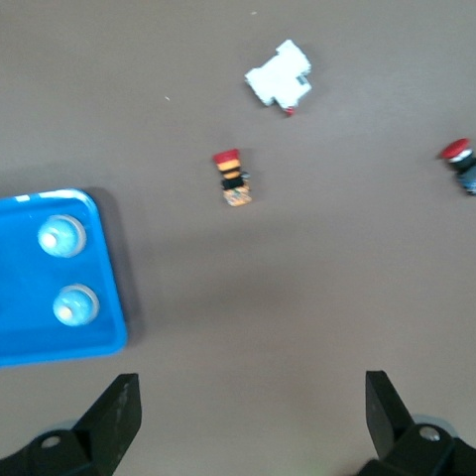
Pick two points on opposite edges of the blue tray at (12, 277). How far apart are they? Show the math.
Actual size: about 26.8 cm
Edge pixels: (25, 195), (43, 361)
Size in pixels = sqrt((43 - 25)^2 + (361 - 195)^2) = 167 px
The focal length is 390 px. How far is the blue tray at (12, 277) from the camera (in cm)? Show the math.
Depth = focal length * actual size / size in pixels = 390 * 26.8 / 167 = 62.6 cm
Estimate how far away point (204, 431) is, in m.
0.65
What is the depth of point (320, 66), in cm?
52.7
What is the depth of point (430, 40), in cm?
51.0
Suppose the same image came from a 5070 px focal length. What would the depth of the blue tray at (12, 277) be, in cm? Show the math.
Depth = focal length * actual size / size in pixels = 5070 * 26.8 / 167 = 813.6 cm
